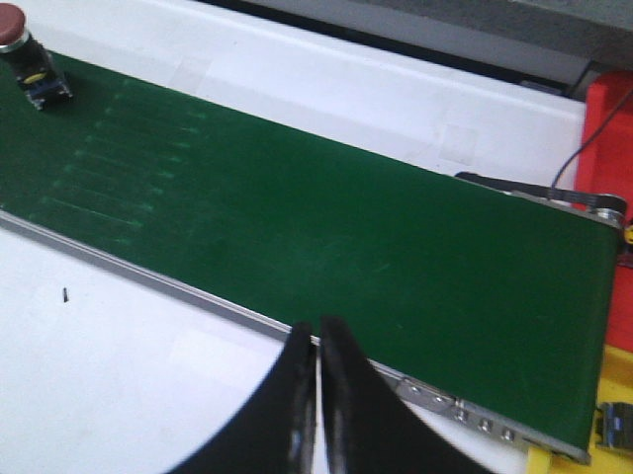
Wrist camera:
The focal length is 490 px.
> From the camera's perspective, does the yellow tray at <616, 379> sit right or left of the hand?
Right.
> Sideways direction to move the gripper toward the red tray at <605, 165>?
Right.
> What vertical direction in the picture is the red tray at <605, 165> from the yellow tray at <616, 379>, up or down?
Up.
